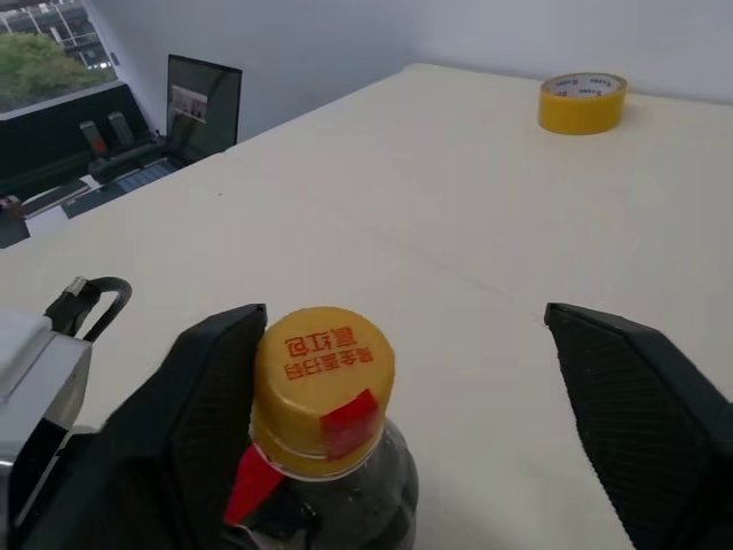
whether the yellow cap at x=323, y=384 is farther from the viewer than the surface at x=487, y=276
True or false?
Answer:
false
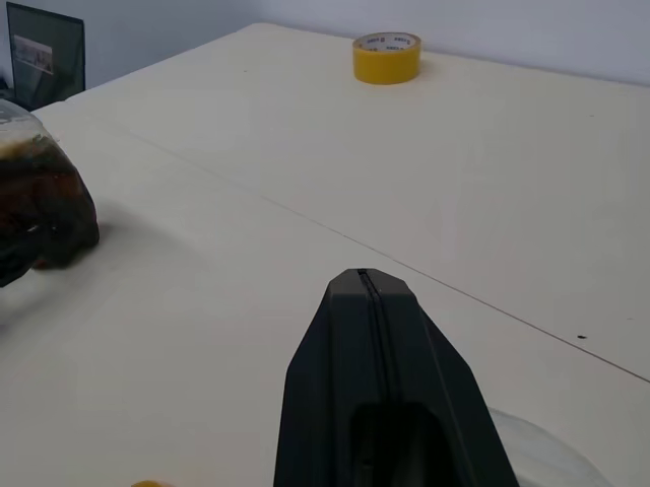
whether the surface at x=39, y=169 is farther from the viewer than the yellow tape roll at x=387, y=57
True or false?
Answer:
false
